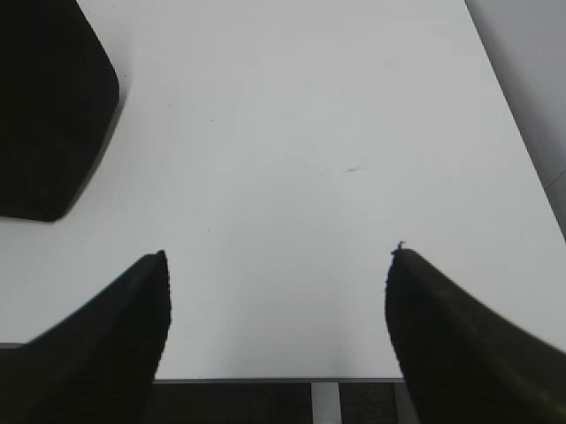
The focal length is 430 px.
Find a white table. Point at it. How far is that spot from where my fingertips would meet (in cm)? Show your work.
Where the fingertips would meet: pixel (280, 286), depth ≈ 12.1 cm
White table: pixel (301, 132), depth ≈ 40.7 cm
Forward = object depth - fingertip depth = 40.7 - 12.1 = 28.6 cm
Right of the fingertips ≈ 1.6 cm
Down from the fingertips ≈ -8.5 cm
Straight-line distance = sqrt(forward^2 + right^2 + down^2) = sqrt(28.6^2 + 1.6^2 + (-8.5)^2) = 29.9 cm
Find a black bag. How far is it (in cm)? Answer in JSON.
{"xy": [44, 106], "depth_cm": 30.4}
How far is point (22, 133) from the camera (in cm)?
28.6
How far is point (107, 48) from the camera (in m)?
0.450
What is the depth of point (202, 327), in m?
0.308
